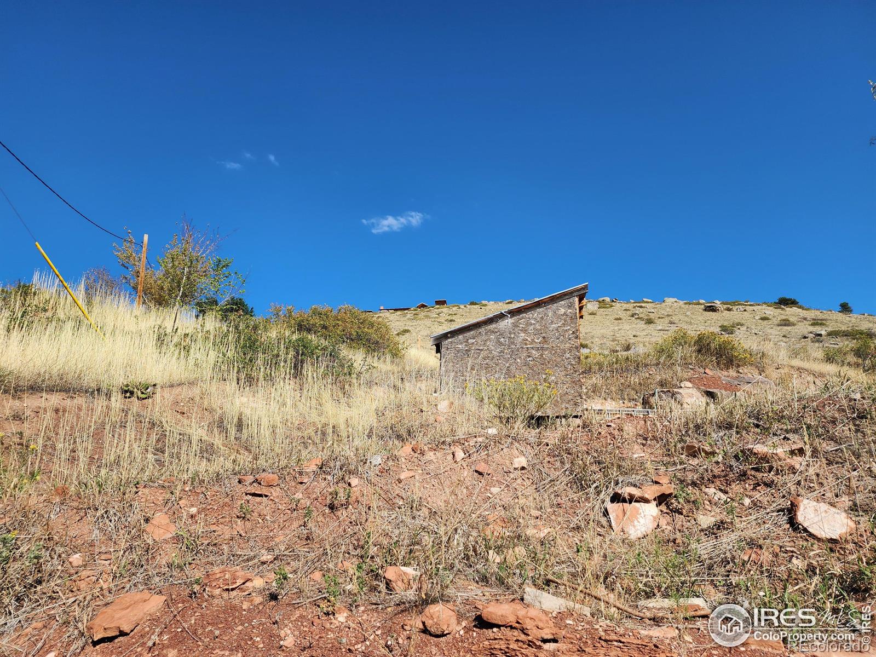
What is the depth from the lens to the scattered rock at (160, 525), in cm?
416.4
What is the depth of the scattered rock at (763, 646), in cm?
255.3
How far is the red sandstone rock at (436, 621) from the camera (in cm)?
276.0
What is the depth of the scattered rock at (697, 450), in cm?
516.4
